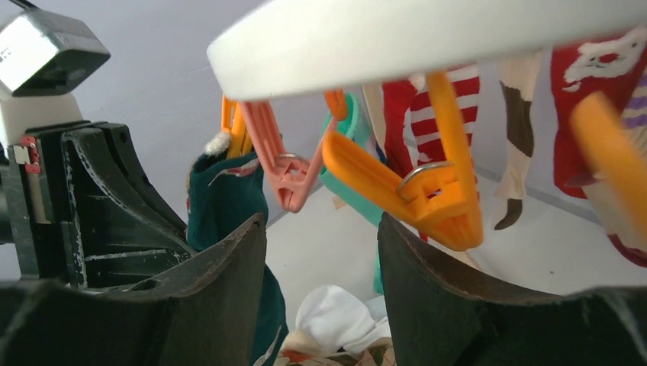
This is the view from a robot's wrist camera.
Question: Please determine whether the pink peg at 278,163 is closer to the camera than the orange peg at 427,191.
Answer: No

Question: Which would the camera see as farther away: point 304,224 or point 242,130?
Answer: Point 304,224

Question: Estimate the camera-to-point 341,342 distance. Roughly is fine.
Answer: About 16 in

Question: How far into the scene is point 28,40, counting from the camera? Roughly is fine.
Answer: About 6 in

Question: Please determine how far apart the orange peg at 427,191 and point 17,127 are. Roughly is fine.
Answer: About 8 in

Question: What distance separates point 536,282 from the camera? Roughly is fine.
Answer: About 19 in

